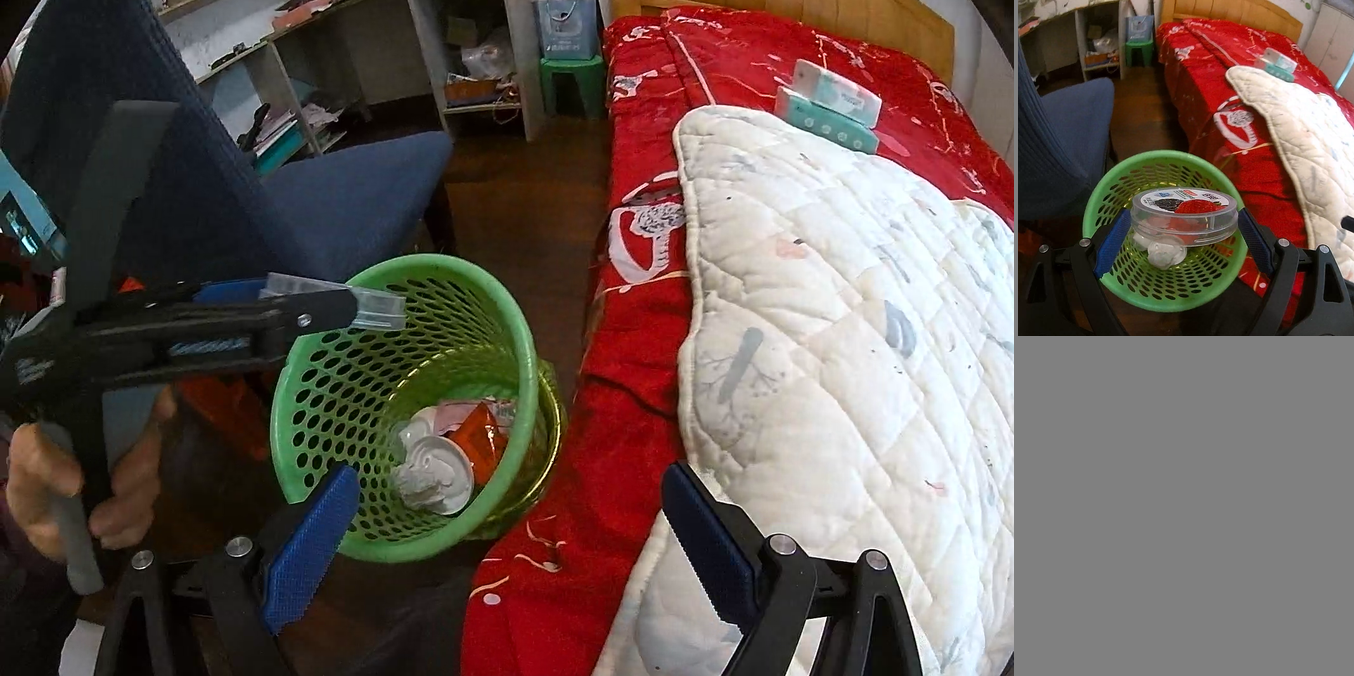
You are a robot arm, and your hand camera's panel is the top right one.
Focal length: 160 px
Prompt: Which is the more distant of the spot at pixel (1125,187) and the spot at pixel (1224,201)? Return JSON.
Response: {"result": "spot at pixel (1125,187)"}

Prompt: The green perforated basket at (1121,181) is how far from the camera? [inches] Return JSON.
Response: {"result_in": 10.2}

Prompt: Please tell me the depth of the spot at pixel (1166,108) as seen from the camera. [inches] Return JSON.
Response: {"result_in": 40.6}

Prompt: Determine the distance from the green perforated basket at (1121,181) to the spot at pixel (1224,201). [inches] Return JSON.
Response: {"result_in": 7.7}

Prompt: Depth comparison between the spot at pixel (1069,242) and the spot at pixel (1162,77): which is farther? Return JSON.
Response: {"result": "spot at pixel (1162,77)"}

